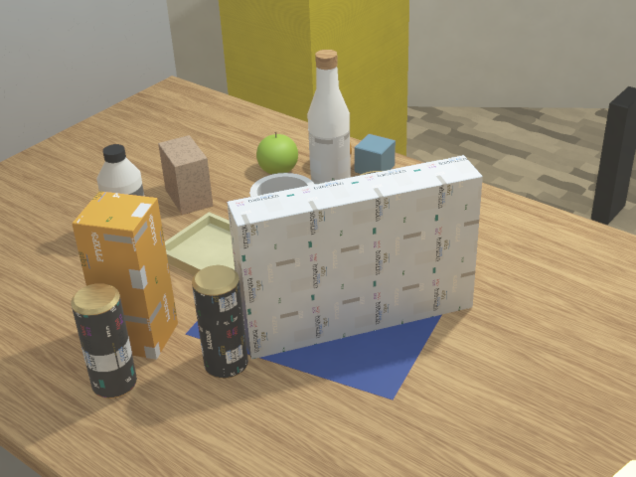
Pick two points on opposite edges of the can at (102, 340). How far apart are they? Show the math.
Actual size ~ 5.2 cm
Endpoints: (81, 346), (127, 335)
Apparent size = sqrt((127 - 81)**2 + (346 - 335)**2) = 47 px
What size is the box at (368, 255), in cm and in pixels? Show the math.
Actual size ~ 29.2 cm
Endpoints: (240, 280), (477, 234)
Apparent size = sqrt((477 - 240)**2 + (280 - 234)**2) = 241 px
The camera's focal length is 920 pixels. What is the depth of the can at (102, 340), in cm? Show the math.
Distance from the camera = focal length * actual size / apparent size = 920 * 5.2 / 47 = 101.8 cm
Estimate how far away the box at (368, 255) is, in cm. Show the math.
Distance from the camera = focal length * actual size / apparent size = 920 * 29.2 / 241 = 111.5 cm
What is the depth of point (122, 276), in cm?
105.3
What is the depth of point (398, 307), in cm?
113.7
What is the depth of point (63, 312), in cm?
120.0
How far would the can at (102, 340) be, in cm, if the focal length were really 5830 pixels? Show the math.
Distance from the camera = focal length * actual size / apparent size = 5830 * 5.2 / 47 = 645.0 cm
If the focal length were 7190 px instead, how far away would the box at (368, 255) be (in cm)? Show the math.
Distance from the camera = focal length * actual size / apparent size = 7190 * 29.2 / 241 = 871.2 cm
